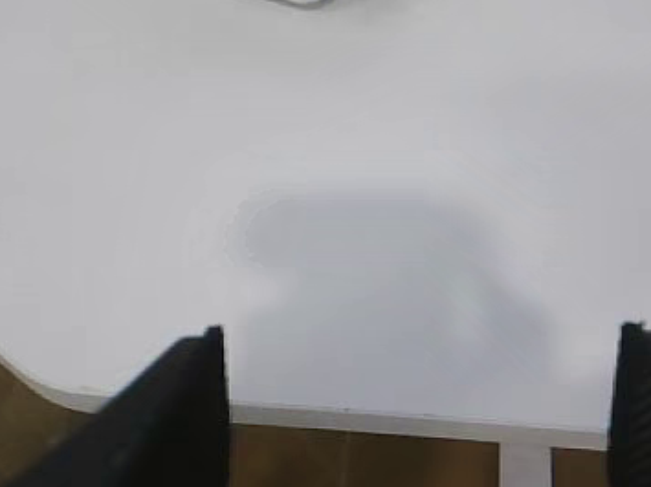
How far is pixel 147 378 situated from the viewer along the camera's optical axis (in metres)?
0.11

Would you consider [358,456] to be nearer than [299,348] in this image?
No

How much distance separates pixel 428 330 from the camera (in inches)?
13.58

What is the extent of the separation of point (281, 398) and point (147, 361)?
0.05 m

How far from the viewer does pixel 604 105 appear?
0.40 meters

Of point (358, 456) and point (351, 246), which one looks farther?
point (358, 456)

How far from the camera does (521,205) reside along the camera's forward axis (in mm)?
375

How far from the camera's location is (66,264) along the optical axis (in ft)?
1.21

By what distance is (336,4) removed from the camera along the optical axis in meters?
0.45

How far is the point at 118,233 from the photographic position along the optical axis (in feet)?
1.23

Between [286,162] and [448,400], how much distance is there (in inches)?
5.02

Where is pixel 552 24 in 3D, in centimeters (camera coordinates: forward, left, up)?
(43.4, -11.2, 10.9)

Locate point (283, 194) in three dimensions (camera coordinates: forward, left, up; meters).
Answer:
(0.382, 0.018, 0.021)

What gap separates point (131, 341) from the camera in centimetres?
34.8

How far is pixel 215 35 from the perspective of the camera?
0.43 metres

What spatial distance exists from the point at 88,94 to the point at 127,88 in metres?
0.02

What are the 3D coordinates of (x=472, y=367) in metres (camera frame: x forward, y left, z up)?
(0.336, -0.055, -0.047)

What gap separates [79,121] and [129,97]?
0.02m

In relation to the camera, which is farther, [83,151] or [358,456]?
[358,456]

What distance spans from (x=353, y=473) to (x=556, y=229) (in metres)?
0.94
